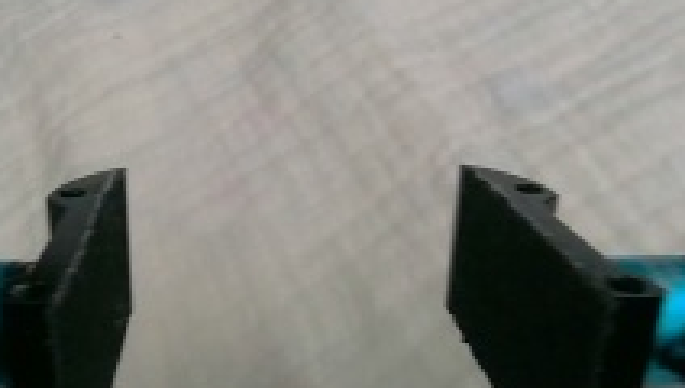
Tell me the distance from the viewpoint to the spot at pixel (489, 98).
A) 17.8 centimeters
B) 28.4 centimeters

A

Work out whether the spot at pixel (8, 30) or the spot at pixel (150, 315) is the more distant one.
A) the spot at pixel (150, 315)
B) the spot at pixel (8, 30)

B

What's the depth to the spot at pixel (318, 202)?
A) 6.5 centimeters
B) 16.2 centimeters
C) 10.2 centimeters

B

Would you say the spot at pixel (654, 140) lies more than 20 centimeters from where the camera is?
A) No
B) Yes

A

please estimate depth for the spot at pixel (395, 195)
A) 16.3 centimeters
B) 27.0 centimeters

A

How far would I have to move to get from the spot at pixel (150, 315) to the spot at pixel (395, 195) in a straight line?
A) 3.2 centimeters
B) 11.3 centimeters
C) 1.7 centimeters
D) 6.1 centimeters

D

